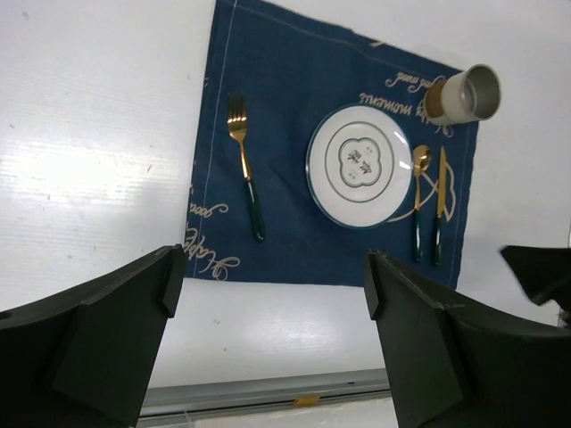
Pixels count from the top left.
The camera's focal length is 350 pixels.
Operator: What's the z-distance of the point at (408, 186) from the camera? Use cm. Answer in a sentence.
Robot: The estimated depth of the point at (408, 186) from the camera is 53.8 cm.
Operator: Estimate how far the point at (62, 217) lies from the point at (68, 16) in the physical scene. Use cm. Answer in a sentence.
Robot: Going straight from the point at (68, 16) to the point at (62, 217) covers 21.7 cm.
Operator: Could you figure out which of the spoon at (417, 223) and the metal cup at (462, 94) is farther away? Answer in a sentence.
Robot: Looking at the spoon at (417, 223) and the metal cup at (462, 94), the one further back is the spoon.
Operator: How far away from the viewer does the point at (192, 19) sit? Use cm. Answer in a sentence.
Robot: Seen from the camera, the point at (192, 19) lies at a depth of 41.9 cm.
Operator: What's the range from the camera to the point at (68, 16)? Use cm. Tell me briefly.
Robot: The depth of the point at (68, 16) is 37.3 cm.
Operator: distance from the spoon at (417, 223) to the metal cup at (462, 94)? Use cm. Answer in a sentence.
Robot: The 3D distance between the spoon at (417, 223) and the metal cup at (462, 94) comes to 19.9 cm.
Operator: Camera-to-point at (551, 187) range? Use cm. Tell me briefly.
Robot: The depth of the point at (551, 187) is 68.1 cm.
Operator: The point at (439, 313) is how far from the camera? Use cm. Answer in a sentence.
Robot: The camera is separated from the point at (439, 313) by 8.1 cm.
